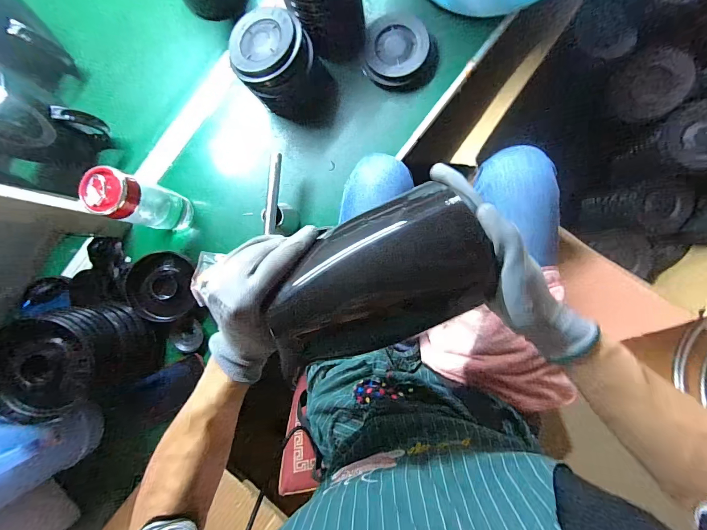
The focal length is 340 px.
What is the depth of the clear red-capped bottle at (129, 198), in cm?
53.3
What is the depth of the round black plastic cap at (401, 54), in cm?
57.2
